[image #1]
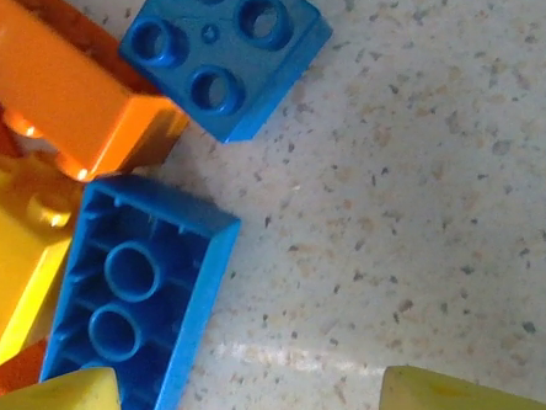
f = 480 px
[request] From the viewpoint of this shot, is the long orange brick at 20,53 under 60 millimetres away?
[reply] no
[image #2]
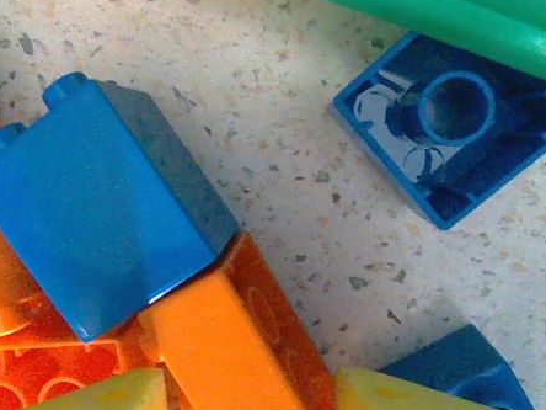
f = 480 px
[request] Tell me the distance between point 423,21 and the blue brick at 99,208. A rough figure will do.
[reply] 62 millimetres
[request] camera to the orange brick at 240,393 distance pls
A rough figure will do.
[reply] 88 millimetres
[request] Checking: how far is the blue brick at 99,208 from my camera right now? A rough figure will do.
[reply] 84 millimetres
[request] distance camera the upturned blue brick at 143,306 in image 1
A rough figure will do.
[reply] 109 millimetres
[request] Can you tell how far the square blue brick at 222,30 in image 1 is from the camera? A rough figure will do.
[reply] 94 millimetres
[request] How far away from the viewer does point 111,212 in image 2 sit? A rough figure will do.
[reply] 84 millimetres
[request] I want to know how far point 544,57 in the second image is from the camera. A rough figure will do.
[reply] 76 millimetres
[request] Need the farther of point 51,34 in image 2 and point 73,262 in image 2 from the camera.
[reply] point 51,34 in image 2
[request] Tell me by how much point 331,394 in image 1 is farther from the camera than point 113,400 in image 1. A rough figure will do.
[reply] 34 millimetres
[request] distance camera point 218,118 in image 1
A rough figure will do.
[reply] 98 millimetres
